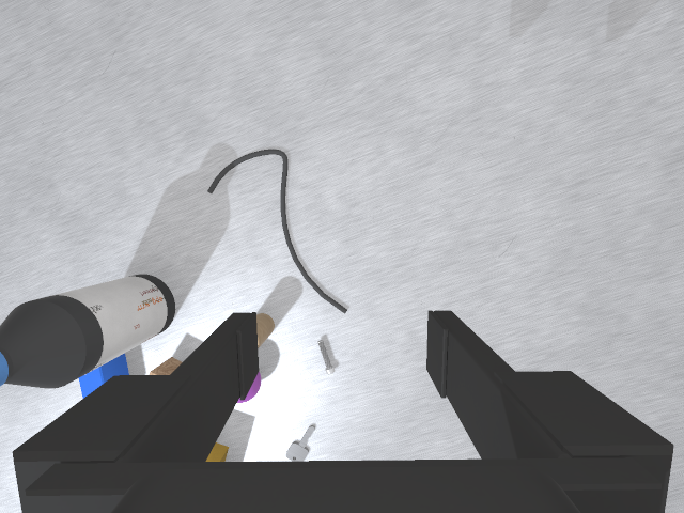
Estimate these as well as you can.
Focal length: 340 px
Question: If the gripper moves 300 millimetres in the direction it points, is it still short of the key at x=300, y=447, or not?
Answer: No.

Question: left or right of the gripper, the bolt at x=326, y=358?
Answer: Left.

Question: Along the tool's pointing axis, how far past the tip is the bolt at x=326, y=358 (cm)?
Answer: 21.0 centimetres.

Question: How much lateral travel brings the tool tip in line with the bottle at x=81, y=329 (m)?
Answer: Left 0.193 metres.

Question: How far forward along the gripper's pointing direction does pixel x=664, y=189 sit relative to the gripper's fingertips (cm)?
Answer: 19.2 centimetres.

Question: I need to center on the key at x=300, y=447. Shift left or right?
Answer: Left.

